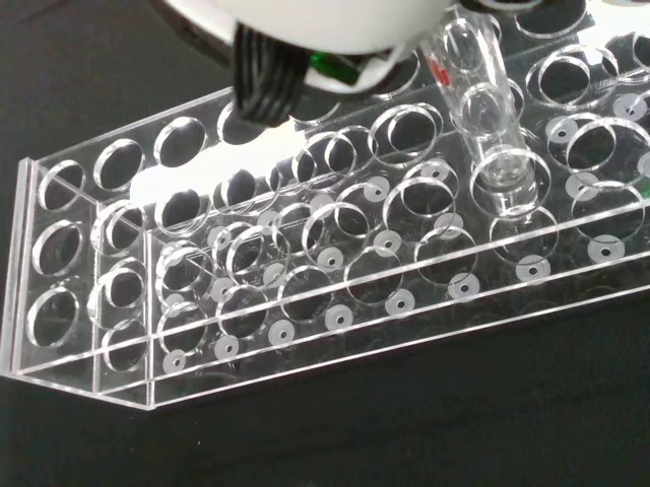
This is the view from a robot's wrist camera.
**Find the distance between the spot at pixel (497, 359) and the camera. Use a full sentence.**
Measured from the camera, the spot at pixel (497, 359) is 20.8 cm away.

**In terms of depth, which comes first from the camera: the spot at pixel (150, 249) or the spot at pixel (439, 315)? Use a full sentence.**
Of the spot at pixel (150, 249) and the spot at pixel (439, 315), the shallower in depth is the spot at pixel (439, 315).

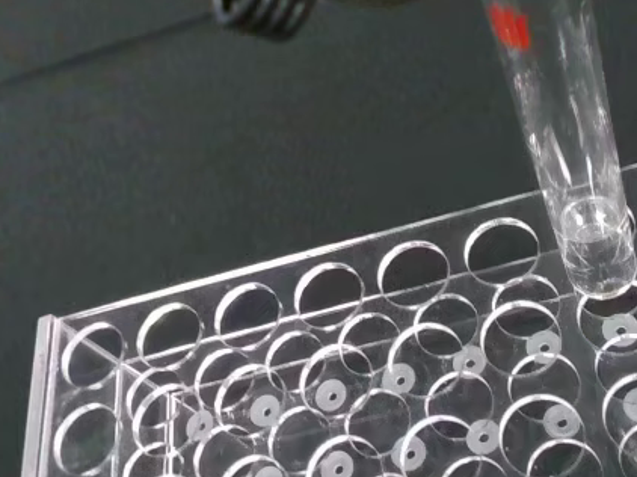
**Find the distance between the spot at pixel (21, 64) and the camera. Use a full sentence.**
Measured from the camera, the spot at pixel (21, 64) is 45.6 cm away.

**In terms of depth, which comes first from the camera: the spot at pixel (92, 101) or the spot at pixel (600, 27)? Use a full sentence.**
Of the spot at pixel (92, 101) and the spot at pixel (600, 27), the shallower in depth is the spot at pixel (600, 27).

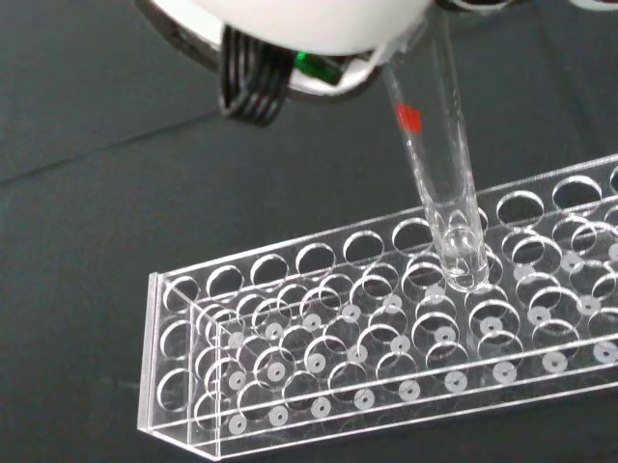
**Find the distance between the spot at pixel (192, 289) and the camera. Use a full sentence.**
Measured from the camera, the spot at pixel (192, 289) is 30.6 cm away.

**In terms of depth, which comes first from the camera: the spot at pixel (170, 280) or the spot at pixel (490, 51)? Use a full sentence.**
Of the spot at pixel (170, 280) and the spot at pixel (490, 51), the shallower in depth is the spot at pixel (170, 280).

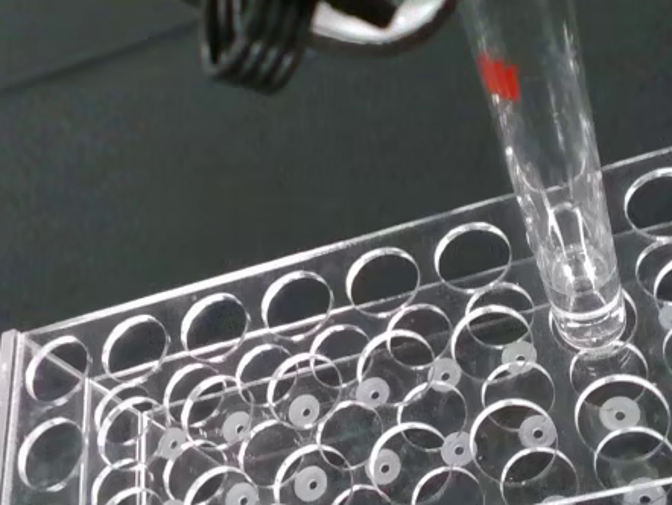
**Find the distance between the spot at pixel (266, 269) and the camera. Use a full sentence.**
Measured from the camera, the spot at pixel (266, 269) is 24.8 cm away.

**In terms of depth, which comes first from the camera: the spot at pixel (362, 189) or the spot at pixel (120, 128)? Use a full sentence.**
Of the spot at pixel (362, 189) and the spot at pixel (120, 128), the shallower in depth is the spot at pixel (362, 189).

